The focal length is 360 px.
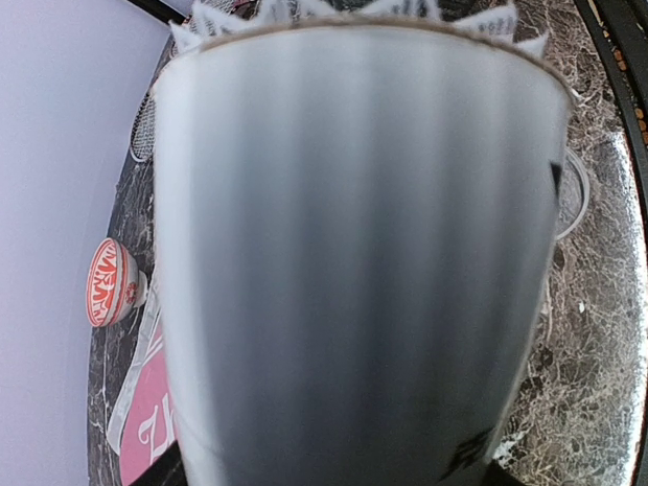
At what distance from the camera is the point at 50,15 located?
1.537 feet

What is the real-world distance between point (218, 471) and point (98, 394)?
1.879 feet

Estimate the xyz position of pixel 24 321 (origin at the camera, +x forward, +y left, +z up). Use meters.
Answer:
(0.444, 0.501, -0.132)

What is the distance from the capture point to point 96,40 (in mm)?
562

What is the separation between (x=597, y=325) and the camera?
14.6 cm

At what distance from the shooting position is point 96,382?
474 mm

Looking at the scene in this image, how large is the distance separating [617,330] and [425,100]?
179mm

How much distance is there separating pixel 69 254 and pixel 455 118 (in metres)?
0.673

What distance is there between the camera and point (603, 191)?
157 mm

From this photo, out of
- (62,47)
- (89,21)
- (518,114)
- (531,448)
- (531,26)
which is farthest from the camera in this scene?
(89,21)

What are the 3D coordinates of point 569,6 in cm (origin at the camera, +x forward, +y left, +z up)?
(18.2, -18.3, 17.4)

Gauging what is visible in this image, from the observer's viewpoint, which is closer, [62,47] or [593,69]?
[593,69]

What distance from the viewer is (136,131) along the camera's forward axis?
1.952 feet

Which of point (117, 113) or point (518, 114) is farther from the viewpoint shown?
point (117, 113)

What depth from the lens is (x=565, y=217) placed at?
0.169m

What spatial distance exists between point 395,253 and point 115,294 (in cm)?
39.6

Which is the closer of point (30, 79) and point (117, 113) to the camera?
point (30, 79)

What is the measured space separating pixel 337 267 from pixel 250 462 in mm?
36

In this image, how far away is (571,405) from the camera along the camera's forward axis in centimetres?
14.4

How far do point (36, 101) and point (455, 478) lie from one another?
750 millimetres

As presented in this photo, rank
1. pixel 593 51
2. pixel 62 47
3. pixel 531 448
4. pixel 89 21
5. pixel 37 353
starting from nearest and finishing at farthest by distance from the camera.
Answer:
pixel 531 448, pixel 593 51, pixel 37 353, pixel 62 47, pixel 89 21

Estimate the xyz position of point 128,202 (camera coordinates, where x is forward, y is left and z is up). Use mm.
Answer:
(529, 323, 68)

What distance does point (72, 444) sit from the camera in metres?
0.470
